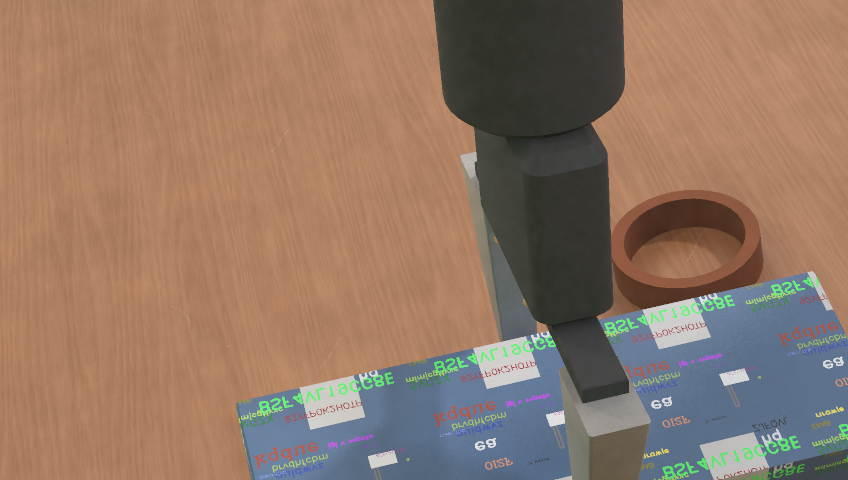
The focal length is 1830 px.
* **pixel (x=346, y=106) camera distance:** 1.373 m
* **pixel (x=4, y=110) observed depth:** 1.468 m
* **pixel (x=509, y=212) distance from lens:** 0.547 m
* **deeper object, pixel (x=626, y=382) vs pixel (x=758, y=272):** Pixel (x=758, y=272)
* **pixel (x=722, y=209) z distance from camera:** 1.164 m
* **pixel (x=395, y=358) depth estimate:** 1.149 m
